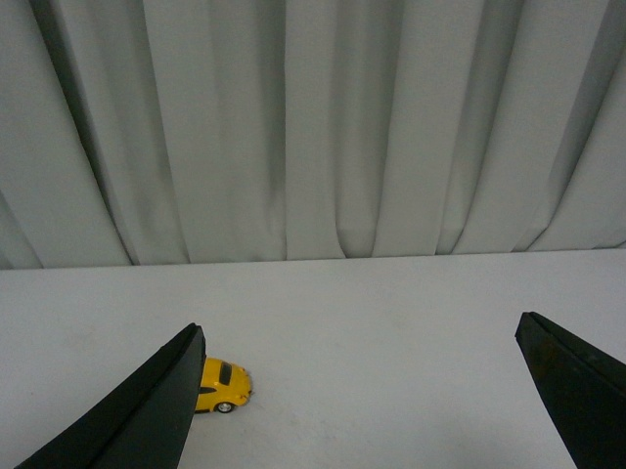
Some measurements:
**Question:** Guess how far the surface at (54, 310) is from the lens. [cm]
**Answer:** 50.2 centimetres

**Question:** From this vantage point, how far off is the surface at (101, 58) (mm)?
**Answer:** 400 millimetres

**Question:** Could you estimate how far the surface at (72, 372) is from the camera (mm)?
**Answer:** 419 millimetres

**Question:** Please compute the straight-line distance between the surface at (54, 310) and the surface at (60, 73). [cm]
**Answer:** 29.2 centimetres

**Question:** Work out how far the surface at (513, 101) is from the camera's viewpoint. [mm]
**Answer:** 433 millimetres

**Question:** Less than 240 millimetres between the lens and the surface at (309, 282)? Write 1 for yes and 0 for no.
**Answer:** 0

